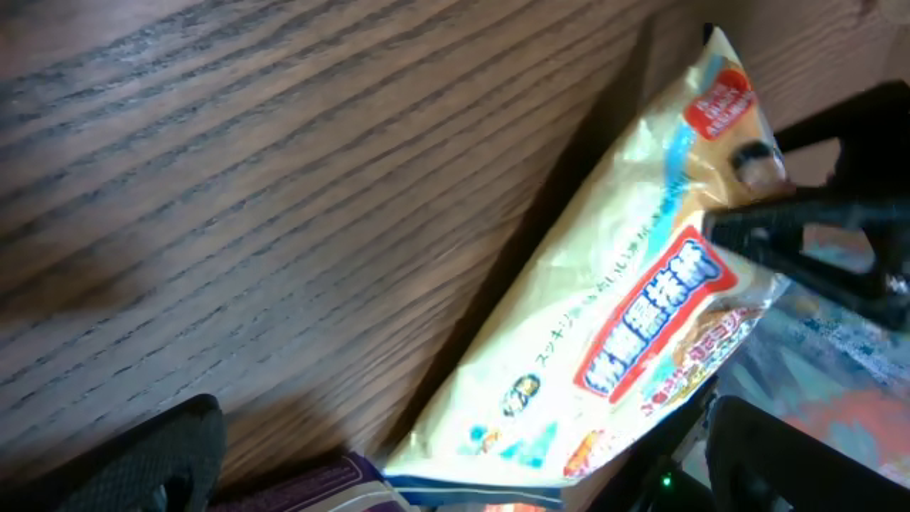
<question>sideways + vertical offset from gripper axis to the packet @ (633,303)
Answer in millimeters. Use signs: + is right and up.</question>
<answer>(+76, -33)</answer>
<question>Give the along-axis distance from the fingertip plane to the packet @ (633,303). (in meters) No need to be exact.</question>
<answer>0.10</answer>
